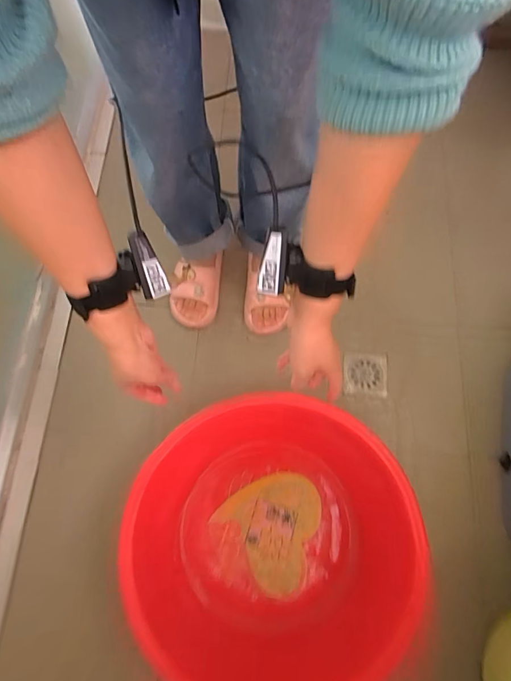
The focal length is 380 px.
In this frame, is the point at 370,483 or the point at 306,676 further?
the point at 370,483

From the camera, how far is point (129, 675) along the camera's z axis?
0.676m

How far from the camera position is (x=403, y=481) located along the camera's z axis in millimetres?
620

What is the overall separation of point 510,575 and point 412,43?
837 millimetres

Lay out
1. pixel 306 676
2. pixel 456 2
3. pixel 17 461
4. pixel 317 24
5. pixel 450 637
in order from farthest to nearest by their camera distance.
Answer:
pixel 17 461 → pixel 450 637 → pixel 306 676 → pixel 317 24 → pixel 456 2

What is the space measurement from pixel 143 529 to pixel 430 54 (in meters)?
0.760

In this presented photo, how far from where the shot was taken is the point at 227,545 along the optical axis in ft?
2.346

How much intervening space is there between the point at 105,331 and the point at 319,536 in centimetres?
57.8

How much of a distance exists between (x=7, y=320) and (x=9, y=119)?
0.719 m

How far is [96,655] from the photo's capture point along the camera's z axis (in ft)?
2.235

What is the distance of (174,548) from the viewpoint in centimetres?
69.8

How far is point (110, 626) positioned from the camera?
71.5 cm

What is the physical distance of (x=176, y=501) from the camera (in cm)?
73.7

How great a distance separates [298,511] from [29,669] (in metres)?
0.552

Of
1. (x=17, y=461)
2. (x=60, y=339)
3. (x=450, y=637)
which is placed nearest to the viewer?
(x=450, y=637)

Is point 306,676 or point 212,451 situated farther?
point 212,451

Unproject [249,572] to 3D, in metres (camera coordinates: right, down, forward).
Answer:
(-0.012, 0.442, 0.700)

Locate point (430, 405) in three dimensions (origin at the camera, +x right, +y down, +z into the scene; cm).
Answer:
(38.1, 14.3, 82.6)

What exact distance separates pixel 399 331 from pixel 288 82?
0.584 meters

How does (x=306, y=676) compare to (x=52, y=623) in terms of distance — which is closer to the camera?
(x=306, y=676)

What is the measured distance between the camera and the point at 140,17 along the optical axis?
404 mm

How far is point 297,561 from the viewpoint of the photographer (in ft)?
2.321

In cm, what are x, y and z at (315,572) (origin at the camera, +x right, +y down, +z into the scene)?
(11.4, 43.9, 69.6)
